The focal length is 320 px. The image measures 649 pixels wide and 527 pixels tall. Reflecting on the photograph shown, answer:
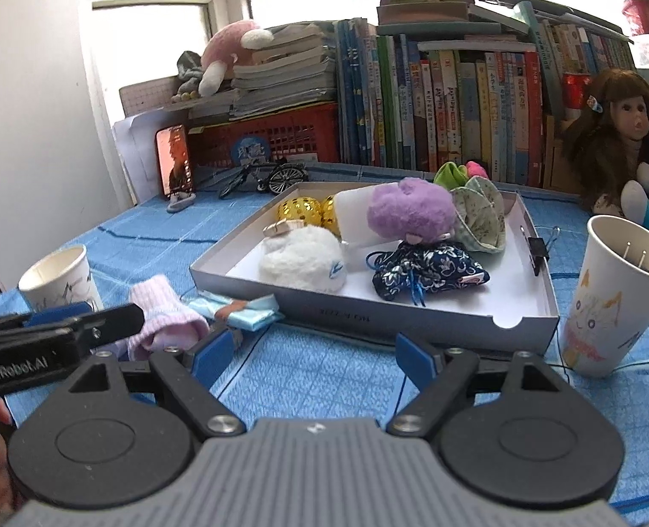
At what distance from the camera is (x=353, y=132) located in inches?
21.05

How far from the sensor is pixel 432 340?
202mm

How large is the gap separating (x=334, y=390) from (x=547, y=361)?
0.484ft

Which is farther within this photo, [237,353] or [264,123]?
[264,123]

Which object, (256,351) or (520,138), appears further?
(520,138)

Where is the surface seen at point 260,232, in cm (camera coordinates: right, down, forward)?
(-7.6, -3.7, 37.4)

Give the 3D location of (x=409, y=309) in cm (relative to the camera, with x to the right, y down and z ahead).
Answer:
(5.4, 2.9, 19.5)

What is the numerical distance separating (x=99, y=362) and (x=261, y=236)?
307 mm

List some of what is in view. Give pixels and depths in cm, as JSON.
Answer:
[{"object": "light blue folded fabric", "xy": [242, 314], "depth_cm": 22.4}, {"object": "gold sequin pouch", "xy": [299, 209], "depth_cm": 34.9}, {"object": "purple pompom", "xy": [410, 213], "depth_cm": 24.6}, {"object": "white fluffy plush", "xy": [303, 257], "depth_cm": 25.9}, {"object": "navy floral pouch", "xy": [431, 266], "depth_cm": 24.0}, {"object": "white tray", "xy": [530, 322], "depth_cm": 16.5}]

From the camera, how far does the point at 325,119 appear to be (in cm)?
52.1

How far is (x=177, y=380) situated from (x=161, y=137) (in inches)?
27.50

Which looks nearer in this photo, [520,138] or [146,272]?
[146,272]

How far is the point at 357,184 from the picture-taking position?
1.350ft

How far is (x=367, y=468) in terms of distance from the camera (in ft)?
0.152

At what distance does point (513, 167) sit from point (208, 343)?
56.1 cm

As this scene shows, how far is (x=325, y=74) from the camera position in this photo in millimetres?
472

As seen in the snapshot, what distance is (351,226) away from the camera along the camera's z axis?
0.955ft

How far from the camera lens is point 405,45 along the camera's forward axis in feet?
1.410
